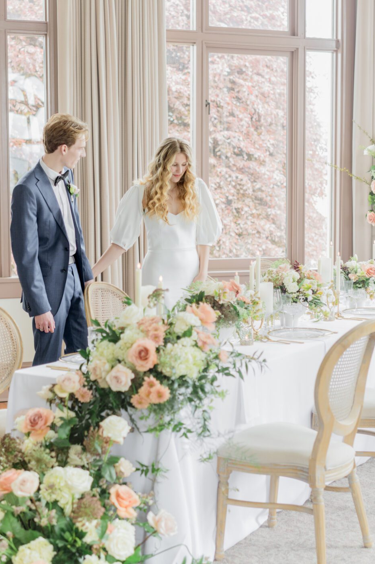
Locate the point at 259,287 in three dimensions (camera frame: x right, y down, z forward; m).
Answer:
(0.32, 0.02, 3.64)

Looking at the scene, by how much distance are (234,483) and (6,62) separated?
3756mm

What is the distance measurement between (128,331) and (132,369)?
4.8 inches

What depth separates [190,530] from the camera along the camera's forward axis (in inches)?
111

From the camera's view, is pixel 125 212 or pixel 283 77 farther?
pixel 283 77

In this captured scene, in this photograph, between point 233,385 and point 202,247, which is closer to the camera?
point 233,385

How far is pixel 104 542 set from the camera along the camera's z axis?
2.40m

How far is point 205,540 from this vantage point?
3056 millimetres

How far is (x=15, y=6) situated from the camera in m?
5.73

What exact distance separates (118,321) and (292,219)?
4.25 m

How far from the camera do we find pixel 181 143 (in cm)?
419

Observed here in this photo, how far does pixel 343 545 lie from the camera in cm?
325

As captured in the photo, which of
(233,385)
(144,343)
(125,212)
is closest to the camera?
(144,343)

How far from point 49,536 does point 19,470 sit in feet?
0.79

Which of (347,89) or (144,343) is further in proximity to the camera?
(347,89)

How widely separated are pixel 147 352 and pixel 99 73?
361cm

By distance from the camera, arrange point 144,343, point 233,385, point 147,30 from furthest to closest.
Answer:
point 147,30 > point 233,385 > point 144,343

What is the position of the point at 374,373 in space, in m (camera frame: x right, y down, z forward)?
(0.96, 0.47, 4.15)

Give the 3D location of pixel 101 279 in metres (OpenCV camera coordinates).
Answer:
(-0.61, -0.02, 5.82)

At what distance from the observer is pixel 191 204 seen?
13.9 ft

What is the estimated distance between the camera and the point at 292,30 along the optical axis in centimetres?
657

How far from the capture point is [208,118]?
637 cm

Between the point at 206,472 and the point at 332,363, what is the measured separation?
63 centimetres
